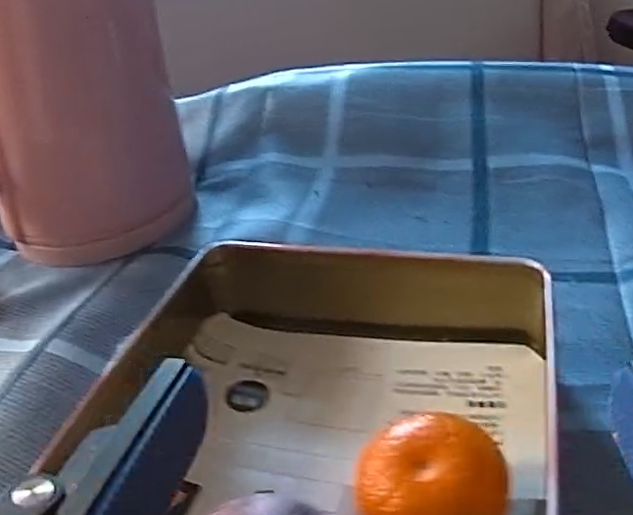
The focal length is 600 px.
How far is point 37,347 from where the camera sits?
0.273 meters

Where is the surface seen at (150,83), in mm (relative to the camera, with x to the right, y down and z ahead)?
(-107, -107, 358)

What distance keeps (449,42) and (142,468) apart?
1912mm

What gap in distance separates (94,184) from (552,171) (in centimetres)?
28.4

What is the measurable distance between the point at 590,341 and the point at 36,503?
234 mm

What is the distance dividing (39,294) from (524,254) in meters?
0.278

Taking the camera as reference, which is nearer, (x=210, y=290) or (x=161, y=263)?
(x=210, y=290)

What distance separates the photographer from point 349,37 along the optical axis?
148.8cm

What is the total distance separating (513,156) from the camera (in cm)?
37.2

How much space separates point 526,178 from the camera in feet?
1.174

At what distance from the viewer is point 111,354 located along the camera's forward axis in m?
0.274

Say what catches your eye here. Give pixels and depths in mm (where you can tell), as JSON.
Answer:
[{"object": "pink kettle", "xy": [59, 76], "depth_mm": 314}, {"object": "pink tin", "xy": [545, 420]}]

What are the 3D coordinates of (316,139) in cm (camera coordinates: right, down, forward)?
(0.0, -8.3, 41.9)

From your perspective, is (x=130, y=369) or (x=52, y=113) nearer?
(x=130, y=369)

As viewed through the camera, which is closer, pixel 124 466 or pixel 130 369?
pixel 124 466

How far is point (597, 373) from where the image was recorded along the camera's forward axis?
0.228 metres

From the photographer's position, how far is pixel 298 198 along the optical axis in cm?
38.3

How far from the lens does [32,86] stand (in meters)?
0.311
